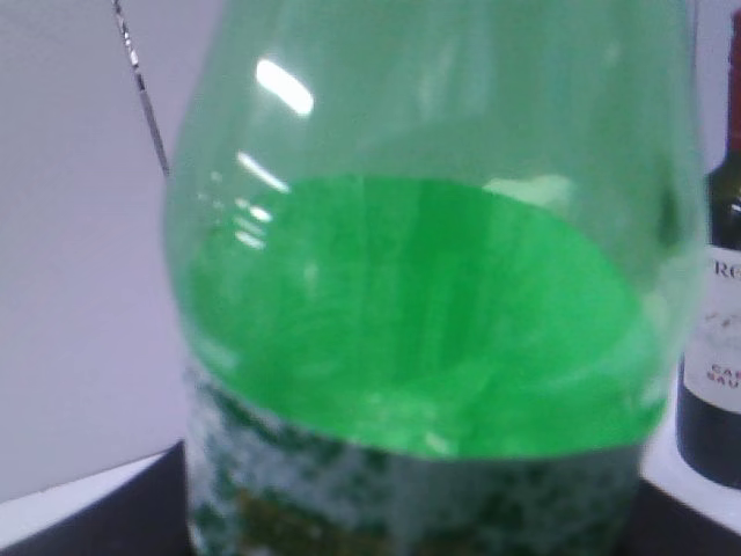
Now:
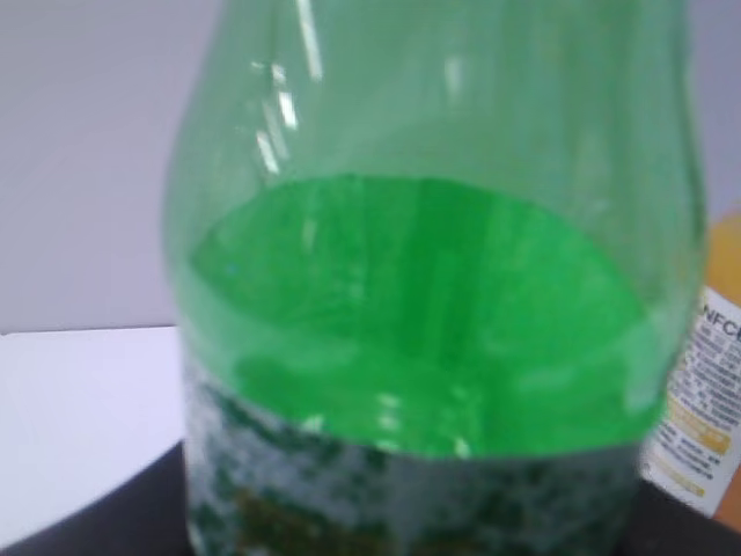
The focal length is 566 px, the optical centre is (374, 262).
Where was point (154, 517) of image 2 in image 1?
on the gripper
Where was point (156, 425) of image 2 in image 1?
hidden
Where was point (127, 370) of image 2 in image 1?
hidden
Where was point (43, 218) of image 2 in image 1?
[49, 401]
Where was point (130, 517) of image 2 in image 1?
on the gripper
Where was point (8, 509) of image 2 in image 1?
out of view
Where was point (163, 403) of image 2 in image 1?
hidden
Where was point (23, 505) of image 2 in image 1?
out of view
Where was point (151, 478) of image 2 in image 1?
on the gripper
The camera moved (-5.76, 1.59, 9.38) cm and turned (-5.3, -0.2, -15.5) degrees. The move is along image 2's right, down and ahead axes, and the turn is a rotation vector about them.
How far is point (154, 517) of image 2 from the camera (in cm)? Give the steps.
Match in image 1: it moves with the camera, so can't triangulate
Depth by eye ≈ 6.8 cm
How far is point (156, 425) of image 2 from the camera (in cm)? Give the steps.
Match in image 1: hidden, so can't triangulate
Depth by eye ≈ 18.7 cm
